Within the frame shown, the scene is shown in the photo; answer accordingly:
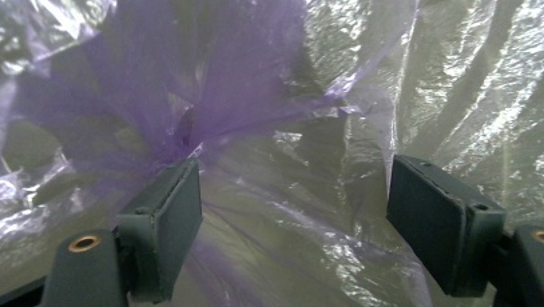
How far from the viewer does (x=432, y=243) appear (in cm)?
7.9

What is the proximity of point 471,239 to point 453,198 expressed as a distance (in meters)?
0.01

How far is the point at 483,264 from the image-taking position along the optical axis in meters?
0.07

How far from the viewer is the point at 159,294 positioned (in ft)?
0.22

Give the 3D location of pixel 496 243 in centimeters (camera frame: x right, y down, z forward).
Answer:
(5.2, 2.1, 6.7)

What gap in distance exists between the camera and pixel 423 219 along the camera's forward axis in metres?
0.08

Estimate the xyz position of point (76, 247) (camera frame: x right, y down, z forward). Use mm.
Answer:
(-42, 20, 62)

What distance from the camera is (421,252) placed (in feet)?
0.28

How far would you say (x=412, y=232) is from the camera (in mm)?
89

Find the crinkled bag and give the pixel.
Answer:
[241, 72]

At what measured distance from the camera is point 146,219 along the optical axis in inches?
2.52

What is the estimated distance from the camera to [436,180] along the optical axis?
0.08 metres
